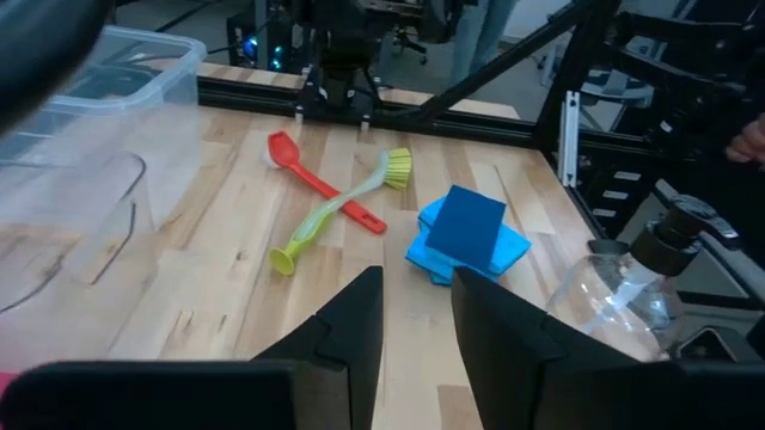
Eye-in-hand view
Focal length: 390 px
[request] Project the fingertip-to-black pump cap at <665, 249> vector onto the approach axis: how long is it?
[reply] 9.7 cm
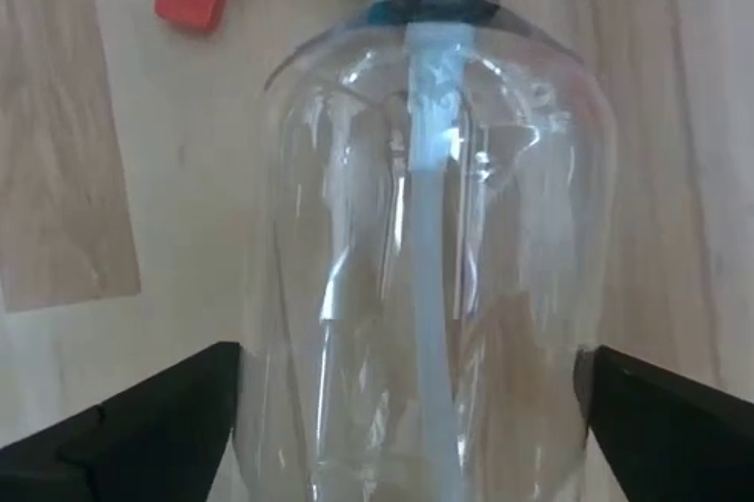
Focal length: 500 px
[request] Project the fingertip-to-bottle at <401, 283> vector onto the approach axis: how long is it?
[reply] 1.9 cm
